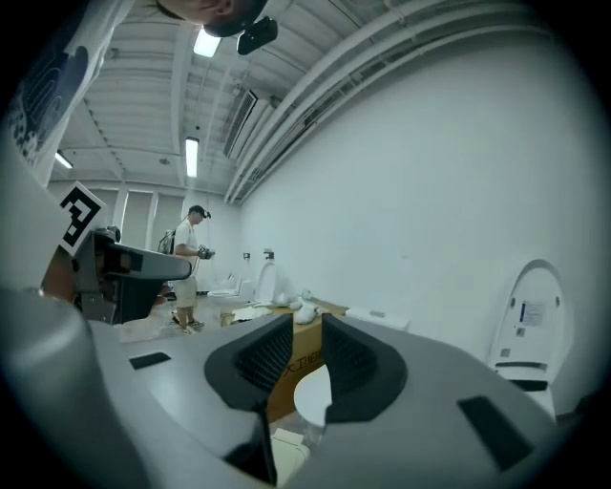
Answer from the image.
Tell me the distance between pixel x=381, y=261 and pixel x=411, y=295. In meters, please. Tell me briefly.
Taking depth into account, pixel x=381, y=261 and pixel x=411, y=295 are 0.281 meters apart.
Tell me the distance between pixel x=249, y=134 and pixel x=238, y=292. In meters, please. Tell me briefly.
Taking depth into account, pixel x=249, y=134 and pixel x=238, y=292 are 2.358 meters apart.
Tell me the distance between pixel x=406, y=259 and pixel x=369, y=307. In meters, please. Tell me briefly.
Taking depth into account, pixel x=406, y=259 and pixel x=369, y=307 are 0.408 meters apart.
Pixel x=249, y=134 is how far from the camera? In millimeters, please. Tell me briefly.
The estimated depth of pixel x=249, y=134 from the camera is 1614 millimeters.
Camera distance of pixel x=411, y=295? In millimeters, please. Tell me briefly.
In camera coordinates, pixel x=411, y=295 has a depth of 705 millimeters.
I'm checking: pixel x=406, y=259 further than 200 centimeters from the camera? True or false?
False.
